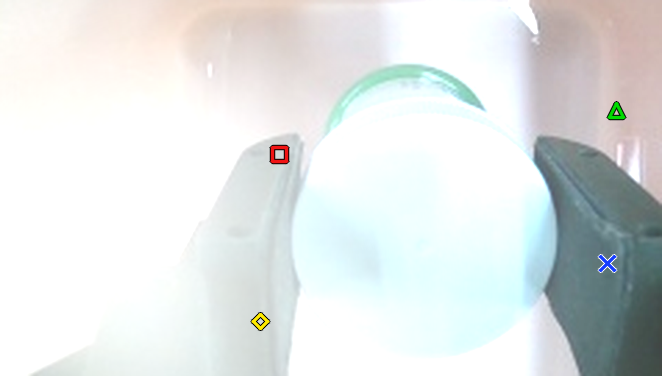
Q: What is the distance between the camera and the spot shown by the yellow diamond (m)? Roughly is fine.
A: 0.07 metres
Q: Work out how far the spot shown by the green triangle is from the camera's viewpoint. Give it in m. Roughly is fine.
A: 0.20 metres
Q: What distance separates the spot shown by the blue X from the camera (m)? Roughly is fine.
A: 0.07 metres
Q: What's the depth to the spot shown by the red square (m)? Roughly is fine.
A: 0.09 metres
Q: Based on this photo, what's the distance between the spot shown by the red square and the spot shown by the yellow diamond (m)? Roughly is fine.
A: 0.03 metres
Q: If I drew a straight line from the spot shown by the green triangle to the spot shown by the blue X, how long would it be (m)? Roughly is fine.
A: 0.15 metres
